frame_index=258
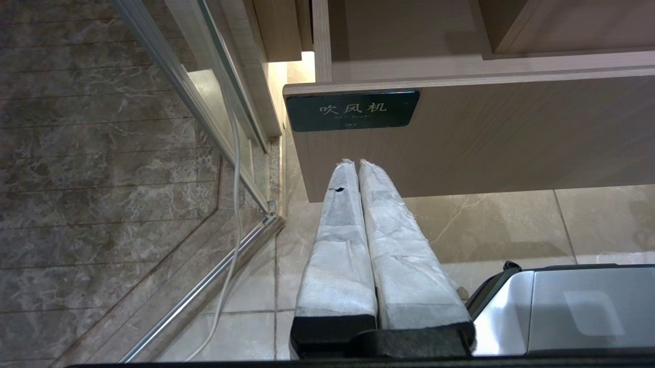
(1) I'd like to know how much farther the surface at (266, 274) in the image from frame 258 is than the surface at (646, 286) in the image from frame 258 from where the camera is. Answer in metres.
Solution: ~0.246 meters
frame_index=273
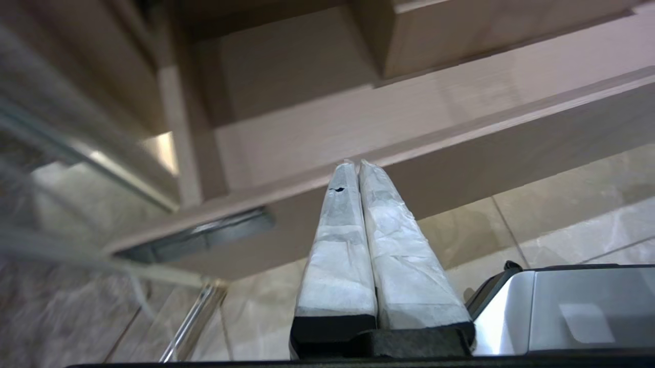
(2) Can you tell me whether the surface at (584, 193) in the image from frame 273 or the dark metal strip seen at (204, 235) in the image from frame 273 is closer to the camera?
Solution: the dark metal strip seen at (204, 235) in the image from frame 273
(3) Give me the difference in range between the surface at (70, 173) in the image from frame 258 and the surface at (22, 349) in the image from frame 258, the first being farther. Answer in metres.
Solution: ~0.119 meters
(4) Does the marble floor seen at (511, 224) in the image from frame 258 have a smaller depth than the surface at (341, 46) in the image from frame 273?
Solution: nope
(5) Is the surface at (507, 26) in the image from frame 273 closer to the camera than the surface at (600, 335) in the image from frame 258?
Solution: nope
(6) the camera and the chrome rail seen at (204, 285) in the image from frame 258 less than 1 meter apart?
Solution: yep
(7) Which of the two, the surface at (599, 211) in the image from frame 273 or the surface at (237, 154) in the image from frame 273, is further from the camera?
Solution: the surface at (599, 211) in the image from frame 273
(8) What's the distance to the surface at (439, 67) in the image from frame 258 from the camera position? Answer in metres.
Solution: ~0.490 meters
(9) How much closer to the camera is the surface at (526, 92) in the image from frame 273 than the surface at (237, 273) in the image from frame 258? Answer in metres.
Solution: 0.160 meters
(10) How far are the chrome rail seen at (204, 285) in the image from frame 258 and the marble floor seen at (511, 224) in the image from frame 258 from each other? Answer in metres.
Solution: ~0.618 meters
